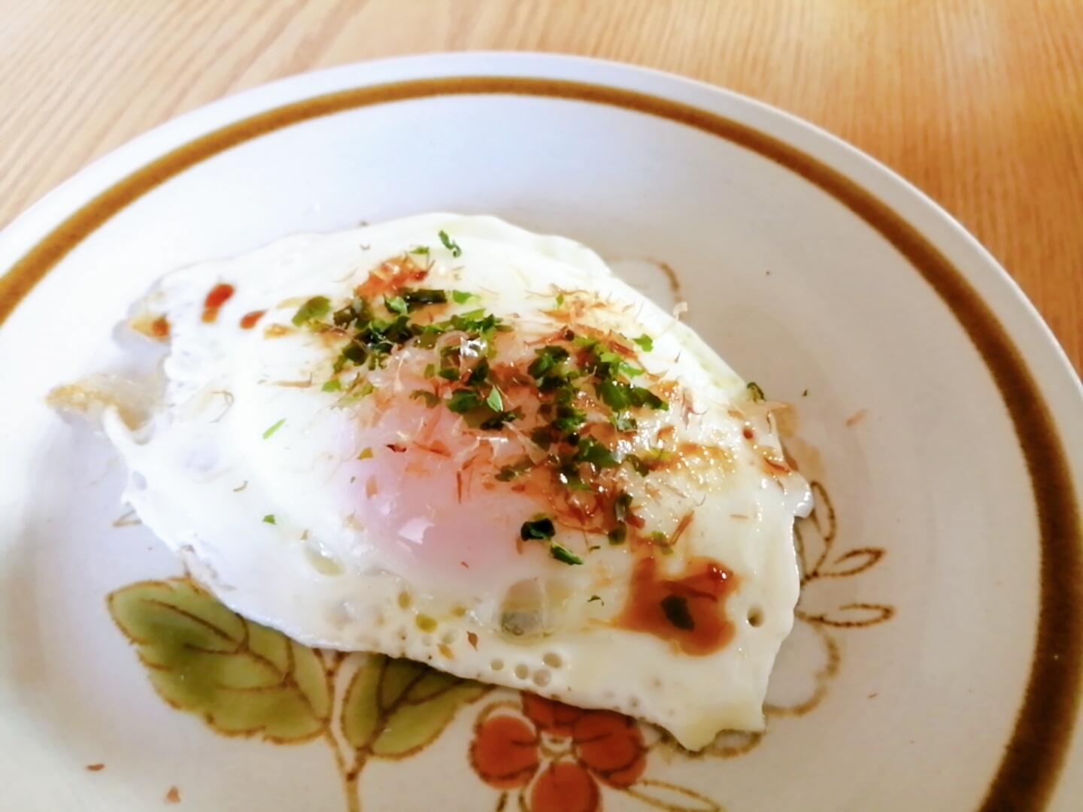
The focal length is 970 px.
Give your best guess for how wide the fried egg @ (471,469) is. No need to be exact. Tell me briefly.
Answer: Maybe 3 inches.
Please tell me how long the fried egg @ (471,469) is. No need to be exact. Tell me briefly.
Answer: It's 5 inches long.
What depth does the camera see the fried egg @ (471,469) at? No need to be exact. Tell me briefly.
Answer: Around 6 inches.
